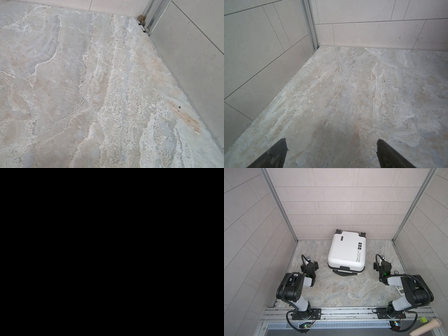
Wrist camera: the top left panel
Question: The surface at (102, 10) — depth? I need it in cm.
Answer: 45.2 cm

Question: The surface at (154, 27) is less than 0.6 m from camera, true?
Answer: yes

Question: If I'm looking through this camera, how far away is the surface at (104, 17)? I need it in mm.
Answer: 410 mm

